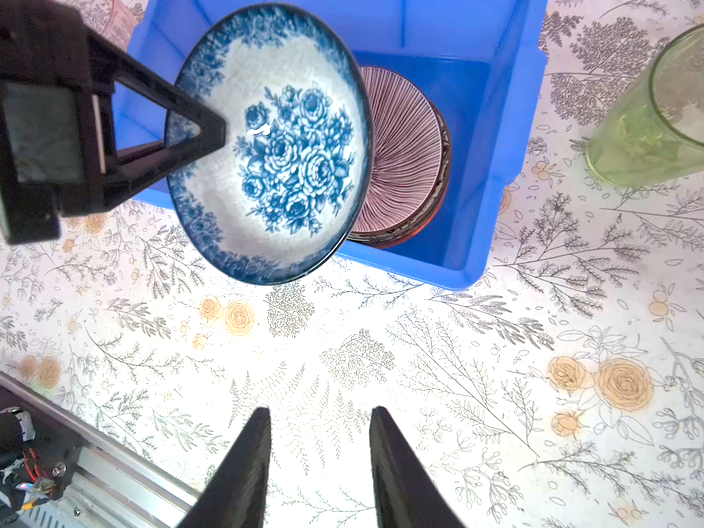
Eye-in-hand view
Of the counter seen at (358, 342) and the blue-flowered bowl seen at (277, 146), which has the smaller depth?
blue-flowered bowl

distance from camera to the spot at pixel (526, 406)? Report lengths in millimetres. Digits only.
283

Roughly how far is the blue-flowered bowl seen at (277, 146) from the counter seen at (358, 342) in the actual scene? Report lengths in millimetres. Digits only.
202

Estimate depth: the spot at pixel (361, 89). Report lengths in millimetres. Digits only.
125

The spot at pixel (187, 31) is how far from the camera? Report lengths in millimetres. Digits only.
318

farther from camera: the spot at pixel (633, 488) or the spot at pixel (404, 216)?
spot at pixel (633, 488)

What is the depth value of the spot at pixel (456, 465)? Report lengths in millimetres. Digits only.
284

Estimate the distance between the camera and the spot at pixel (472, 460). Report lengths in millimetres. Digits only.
283

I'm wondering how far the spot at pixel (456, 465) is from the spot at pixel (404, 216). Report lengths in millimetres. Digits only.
220

